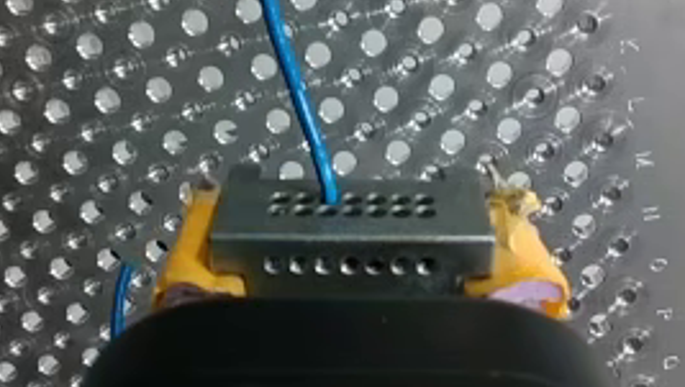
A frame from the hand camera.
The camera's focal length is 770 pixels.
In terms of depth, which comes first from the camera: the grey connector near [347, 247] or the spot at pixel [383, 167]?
The grey connector near [347, 247].

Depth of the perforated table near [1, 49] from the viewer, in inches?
11.1 inches.

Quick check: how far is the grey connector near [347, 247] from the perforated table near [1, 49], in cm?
21.3 centimeters.

